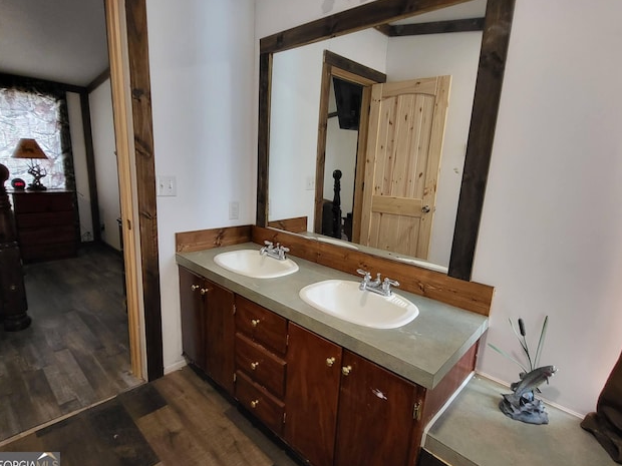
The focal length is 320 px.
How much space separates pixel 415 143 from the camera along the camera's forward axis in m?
1.53

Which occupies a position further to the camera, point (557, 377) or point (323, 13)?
point (323, 13)

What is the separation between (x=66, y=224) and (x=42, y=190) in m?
0.51

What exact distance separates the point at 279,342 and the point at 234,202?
1123mm

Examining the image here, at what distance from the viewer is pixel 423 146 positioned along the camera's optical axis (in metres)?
1.50

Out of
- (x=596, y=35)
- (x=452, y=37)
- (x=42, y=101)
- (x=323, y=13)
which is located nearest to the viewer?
(x=596, y=35)

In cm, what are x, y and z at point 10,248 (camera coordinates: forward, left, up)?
(242, 231, -12)

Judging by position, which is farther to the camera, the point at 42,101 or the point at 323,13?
the point at 42,101

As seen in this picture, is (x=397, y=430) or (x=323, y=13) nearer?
(x=397, y=430)

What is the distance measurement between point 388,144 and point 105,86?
13.7 feet

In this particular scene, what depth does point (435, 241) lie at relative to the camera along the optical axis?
1.48 metres

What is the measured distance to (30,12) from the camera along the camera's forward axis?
2430 mm

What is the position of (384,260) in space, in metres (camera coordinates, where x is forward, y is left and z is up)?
(1.60, -0.37, -0.14)

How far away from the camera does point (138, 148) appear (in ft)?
5.63

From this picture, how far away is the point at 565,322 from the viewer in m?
1.17

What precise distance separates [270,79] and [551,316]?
1967 millimetres

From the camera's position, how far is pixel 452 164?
4.58 ft

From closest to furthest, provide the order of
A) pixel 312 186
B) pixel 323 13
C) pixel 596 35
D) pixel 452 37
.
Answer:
pixel 596 35, pixel 452 37, pixel 323 13, pixel 312 186

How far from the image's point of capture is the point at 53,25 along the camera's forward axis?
266 centimetres

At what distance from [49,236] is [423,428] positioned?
16.5ft

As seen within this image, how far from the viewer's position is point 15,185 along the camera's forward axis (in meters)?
4.09

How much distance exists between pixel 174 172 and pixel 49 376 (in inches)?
60.9

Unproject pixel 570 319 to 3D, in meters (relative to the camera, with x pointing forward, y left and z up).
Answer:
(1.16, -0.95, -0.32)
